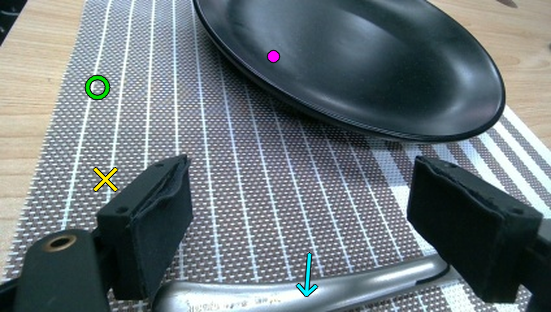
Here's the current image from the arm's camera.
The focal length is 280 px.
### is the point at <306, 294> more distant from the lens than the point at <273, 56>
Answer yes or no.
no

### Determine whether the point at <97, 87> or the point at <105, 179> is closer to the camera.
the point at <105, 179>

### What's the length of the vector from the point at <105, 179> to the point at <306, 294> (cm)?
8.7cm

